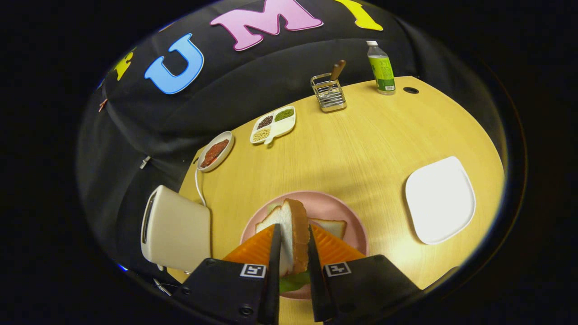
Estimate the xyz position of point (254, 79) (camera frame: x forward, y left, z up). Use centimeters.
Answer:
(45.5, 14.6, 39.2)

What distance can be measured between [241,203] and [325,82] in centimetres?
37.8

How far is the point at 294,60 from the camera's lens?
401mm

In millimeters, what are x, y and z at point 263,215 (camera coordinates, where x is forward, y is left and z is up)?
(229, 48, -88)

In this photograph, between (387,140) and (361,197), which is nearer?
(361,197)

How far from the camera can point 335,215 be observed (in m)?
0.191

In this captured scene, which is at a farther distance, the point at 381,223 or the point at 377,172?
the point at 377,172

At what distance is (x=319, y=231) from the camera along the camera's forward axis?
121 millimetres

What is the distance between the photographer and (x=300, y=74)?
453 millimetres

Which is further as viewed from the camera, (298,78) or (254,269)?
(298,78)

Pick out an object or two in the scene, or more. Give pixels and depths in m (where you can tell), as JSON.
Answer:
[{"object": "black cloth wall", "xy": [253, 85], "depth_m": 0.479}, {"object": "light wooden table", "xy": [361, 149], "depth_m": 0.259}, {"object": "upright white bread slice", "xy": [289, 230]}, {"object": "round pink plate", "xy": [347, 216], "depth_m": 0.179}, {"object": "green leaves", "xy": [293, 282]}]

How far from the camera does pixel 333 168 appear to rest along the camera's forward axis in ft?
0.851

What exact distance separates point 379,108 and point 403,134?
0.133 metres

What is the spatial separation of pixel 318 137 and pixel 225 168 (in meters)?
0.294

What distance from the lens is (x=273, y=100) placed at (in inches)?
21.31

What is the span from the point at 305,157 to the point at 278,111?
27.6 cm

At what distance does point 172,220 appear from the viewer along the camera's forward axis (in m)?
0.194

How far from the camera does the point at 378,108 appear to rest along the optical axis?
0.315m
